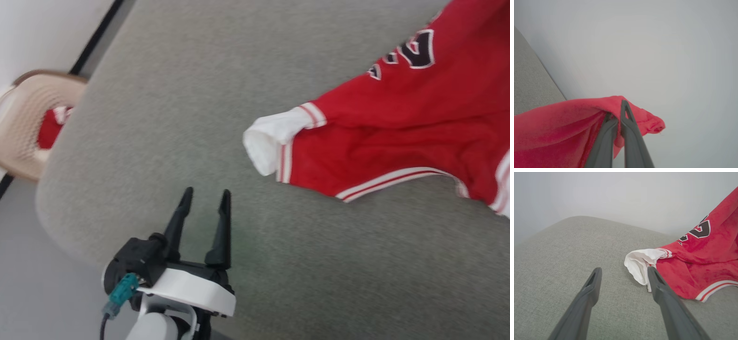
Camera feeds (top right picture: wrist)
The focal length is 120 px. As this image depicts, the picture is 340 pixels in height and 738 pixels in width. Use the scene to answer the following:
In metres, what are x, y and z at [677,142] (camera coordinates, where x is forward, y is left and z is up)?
(0.307, -0.132, -0.152)

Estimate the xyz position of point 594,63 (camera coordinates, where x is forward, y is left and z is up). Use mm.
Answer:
(370, 104, 68)

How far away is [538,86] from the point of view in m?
0.305

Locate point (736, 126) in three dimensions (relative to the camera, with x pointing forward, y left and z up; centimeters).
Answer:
(26.3, -24.4, -9.4)

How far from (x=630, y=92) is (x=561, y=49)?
30.7cm

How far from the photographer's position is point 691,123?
28.3cm

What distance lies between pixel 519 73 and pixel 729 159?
0.565 meters

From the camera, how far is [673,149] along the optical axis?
31.7 cm

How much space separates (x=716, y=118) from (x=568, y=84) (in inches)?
17.56

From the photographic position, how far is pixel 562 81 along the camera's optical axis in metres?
0.424

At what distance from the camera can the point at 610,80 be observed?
0.349 m

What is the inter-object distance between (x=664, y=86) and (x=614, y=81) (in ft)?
0.455

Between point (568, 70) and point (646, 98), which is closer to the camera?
point (646, 98)

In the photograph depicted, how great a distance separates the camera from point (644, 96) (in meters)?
0.314

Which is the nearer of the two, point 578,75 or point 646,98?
point 646,98

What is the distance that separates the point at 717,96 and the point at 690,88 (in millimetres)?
57

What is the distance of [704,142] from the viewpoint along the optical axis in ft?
0.931

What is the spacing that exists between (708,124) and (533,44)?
681 millimetres

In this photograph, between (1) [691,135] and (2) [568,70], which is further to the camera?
(2) [568,70]

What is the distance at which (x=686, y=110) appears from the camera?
282mm

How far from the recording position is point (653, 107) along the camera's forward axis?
0.308 meters
